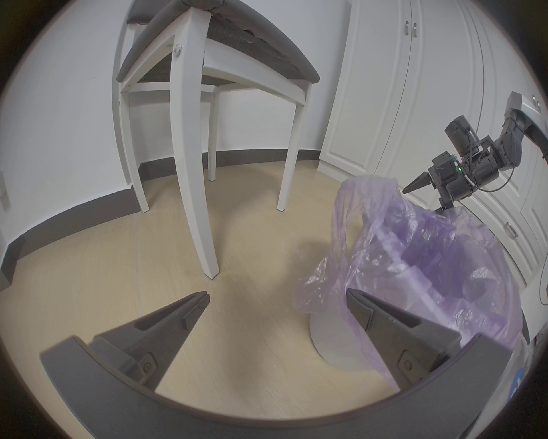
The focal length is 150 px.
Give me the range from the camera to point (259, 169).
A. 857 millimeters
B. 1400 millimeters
A. 857 millimeters
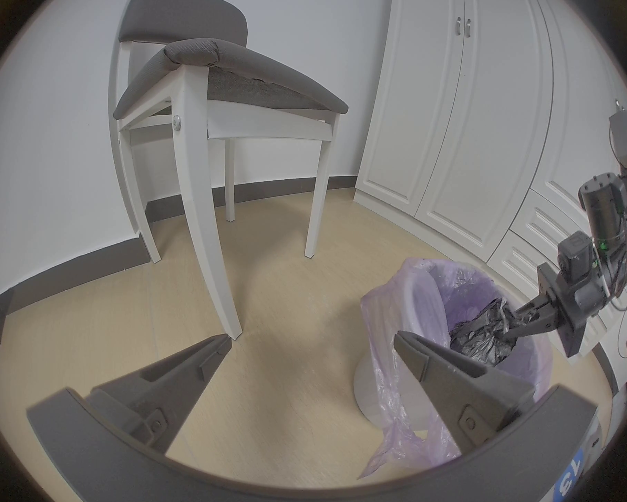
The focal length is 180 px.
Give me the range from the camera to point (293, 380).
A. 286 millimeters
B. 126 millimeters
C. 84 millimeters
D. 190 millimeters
A. 286 millimeters
